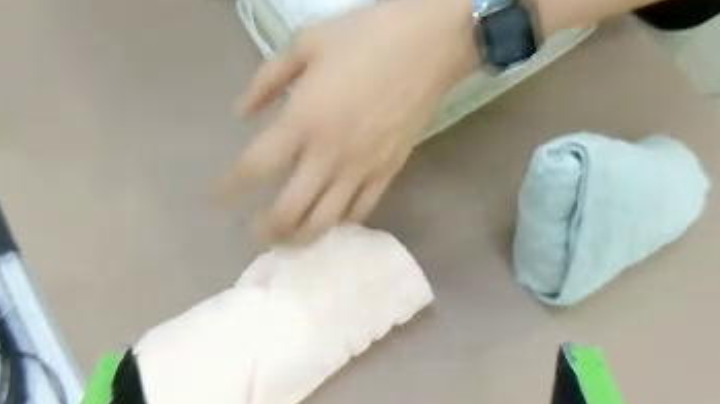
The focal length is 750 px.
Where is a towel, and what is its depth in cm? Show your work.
Position in the image: (254, 349)
Endpoints: (239, 281), (313, 390)
Span in pixels = sqrt((313 - 239)^2 + (390 - 281)^2) = 132 px
Physical span ≈ 9.5 cm
Depth = focal length * physical span / span in pixels = 750 * 9.5 / 132 = 54.0 cm
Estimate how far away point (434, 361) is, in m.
0.564
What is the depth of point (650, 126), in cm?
64.5
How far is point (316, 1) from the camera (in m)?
0.598
